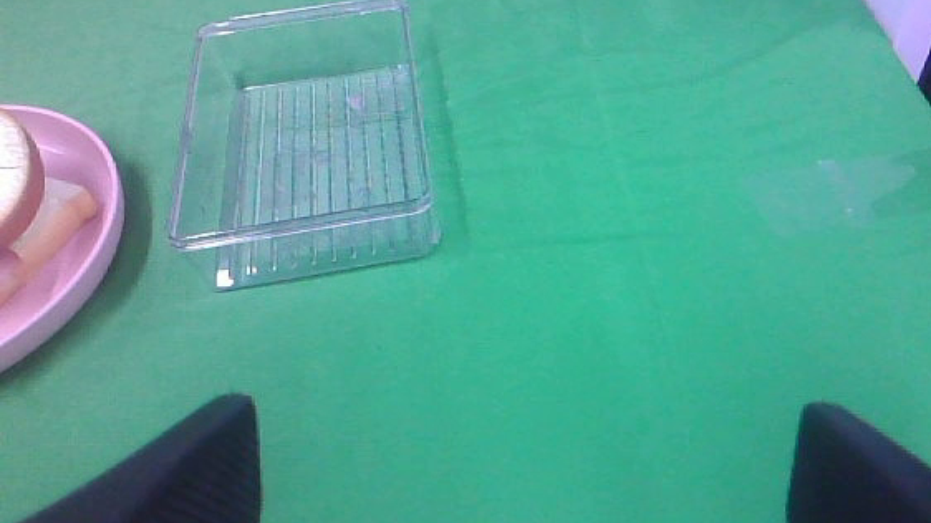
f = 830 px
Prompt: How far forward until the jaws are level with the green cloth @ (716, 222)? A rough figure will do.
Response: 32 cm

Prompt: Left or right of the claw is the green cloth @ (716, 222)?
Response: Right

